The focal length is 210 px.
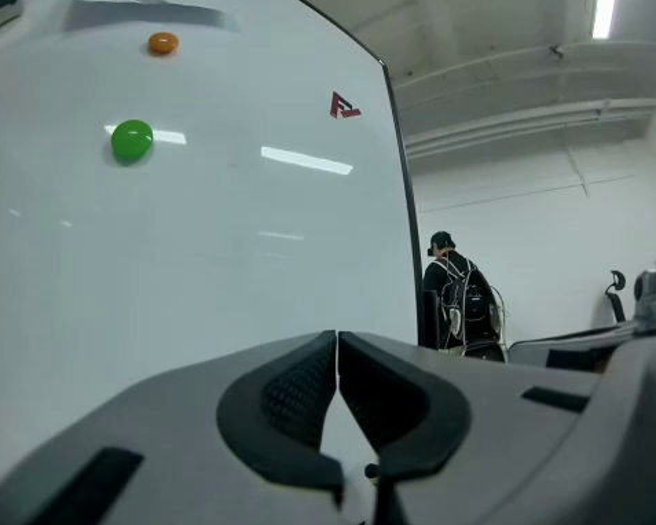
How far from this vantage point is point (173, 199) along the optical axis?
0.395 ft

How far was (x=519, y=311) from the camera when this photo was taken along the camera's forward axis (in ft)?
5.43

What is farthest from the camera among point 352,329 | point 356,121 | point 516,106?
point 516,106

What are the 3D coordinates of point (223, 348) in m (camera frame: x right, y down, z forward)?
(-0.071, 0.060, 0.133)

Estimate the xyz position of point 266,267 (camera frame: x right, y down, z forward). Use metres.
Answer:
(-0.048, 0.004, 0.160)

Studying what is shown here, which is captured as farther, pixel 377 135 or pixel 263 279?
pixel 377 135

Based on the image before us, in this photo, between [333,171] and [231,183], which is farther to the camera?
[333,171]

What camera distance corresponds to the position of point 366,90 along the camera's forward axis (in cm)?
30.3

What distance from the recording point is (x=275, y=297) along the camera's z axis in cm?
16.2

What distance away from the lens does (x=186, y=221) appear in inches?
4.93

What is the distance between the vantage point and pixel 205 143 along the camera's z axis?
0.13 m

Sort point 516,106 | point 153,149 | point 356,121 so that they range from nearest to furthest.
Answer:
point 153,149, point 356,121, point 516,106

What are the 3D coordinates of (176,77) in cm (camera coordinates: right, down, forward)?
(-13.6, -15.3, 11.4)

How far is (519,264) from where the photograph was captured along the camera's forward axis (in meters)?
1.71

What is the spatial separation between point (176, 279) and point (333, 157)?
0.20 metres

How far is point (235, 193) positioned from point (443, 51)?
10.421 feet

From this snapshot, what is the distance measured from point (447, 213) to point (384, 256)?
8.235ft

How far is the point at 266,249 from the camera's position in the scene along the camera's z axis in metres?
0.16

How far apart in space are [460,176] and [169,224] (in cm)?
293.7

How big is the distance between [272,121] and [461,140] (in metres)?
2.56

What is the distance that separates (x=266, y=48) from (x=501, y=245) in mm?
2578

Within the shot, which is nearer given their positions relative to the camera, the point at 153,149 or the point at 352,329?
the point at 153,149

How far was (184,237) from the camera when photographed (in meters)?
0.12
